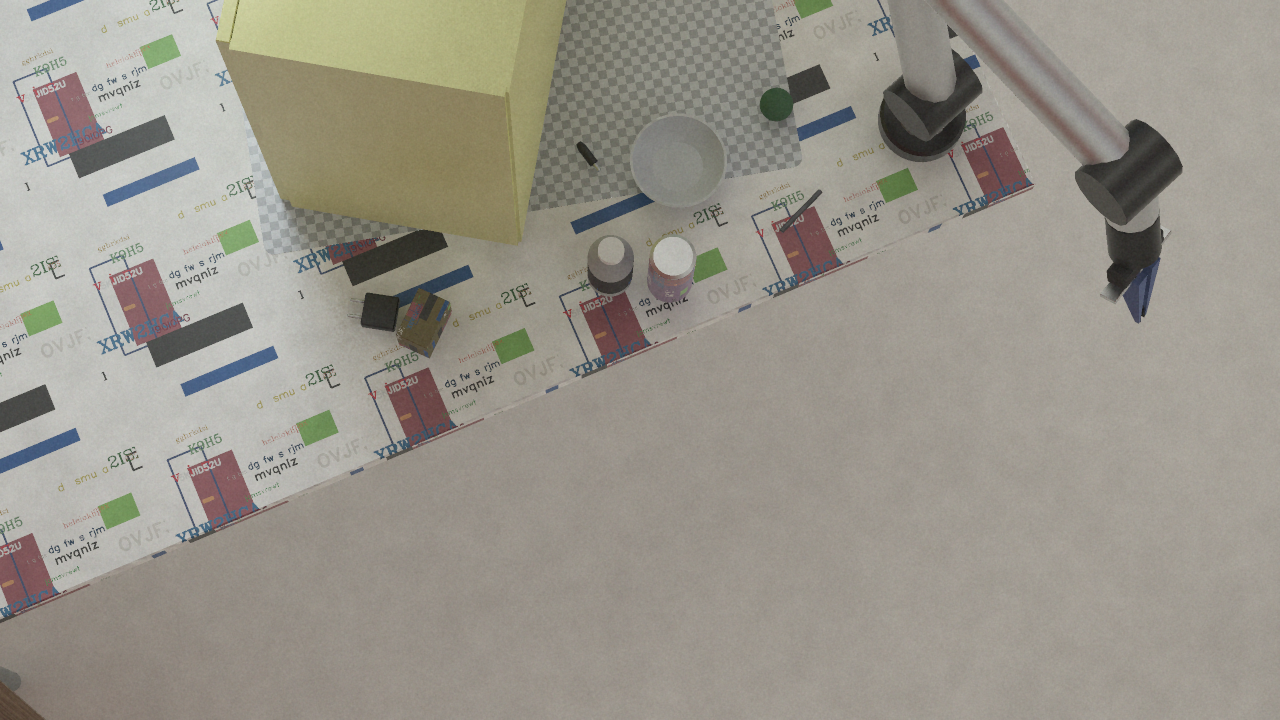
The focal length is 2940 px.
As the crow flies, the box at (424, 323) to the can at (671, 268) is 0.30m.
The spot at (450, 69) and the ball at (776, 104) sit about 0.71m from each other.
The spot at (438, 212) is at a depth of 3.36m.
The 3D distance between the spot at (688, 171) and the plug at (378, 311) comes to 0.40m.
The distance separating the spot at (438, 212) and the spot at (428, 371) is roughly 0.20m.
